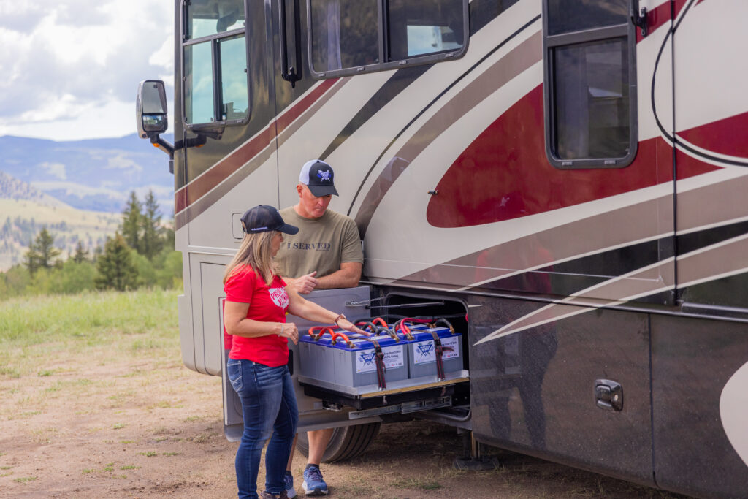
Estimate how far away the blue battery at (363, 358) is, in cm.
432.0
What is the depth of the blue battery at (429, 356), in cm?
446.5
